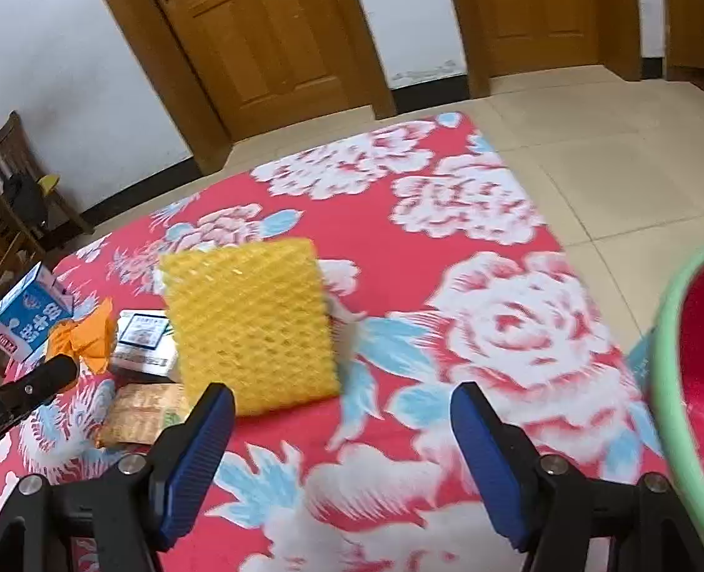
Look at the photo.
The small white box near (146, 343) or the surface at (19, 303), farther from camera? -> The surface at (19, 303).
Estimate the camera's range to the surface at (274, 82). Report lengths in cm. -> 169.3 centimeters.
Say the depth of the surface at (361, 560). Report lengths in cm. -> 13.3 centimeters.
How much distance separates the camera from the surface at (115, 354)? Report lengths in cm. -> 24.0 centimeters.
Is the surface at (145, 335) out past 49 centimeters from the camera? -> No.
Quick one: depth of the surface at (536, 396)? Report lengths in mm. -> 157 millimeters.
